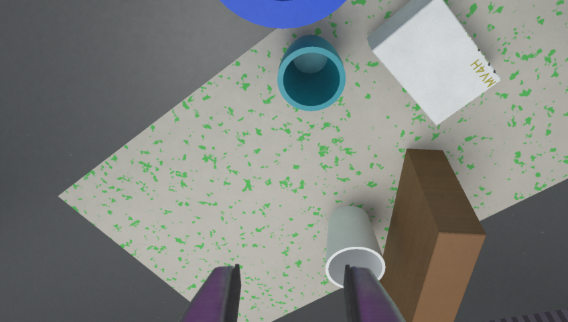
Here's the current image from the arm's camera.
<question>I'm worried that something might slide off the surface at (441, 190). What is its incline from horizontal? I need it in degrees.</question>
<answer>90</answer>
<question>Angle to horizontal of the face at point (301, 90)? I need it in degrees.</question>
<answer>83</answer>
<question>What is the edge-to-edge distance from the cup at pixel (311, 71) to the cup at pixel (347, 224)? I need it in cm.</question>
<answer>12.7</answer>
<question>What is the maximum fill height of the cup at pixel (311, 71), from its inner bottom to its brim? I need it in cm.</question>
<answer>4.8</answer>
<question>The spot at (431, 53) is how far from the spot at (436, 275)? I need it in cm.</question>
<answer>16.2</answer>
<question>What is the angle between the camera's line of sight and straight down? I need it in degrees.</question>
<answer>32</answer>
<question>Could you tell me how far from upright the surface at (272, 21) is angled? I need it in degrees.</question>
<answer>90</answer>
